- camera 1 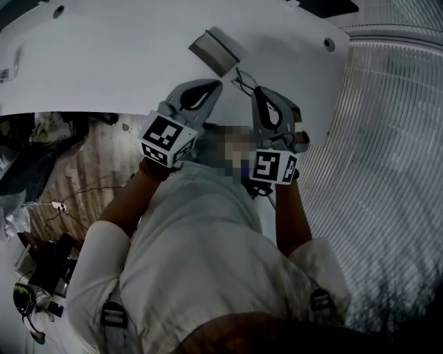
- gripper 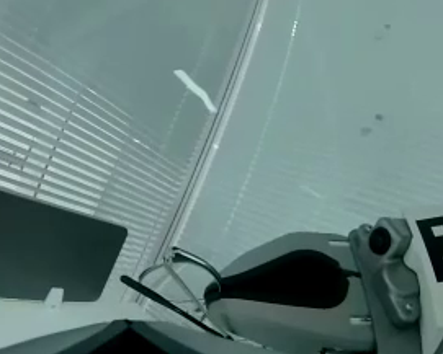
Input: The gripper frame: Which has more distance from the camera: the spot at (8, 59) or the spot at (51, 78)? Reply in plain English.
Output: The spot at (51, 78), by depth.
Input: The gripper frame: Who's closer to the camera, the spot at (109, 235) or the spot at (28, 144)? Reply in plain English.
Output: The spot at (28, 144) is closer.
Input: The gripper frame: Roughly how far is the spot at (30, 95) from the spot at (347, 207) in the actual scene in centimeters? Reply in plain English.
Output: 79.2 centimeters or so.
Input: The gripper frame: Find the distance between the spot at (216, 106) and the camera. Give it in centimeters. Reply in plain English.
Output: Around 92.2 centimeters.
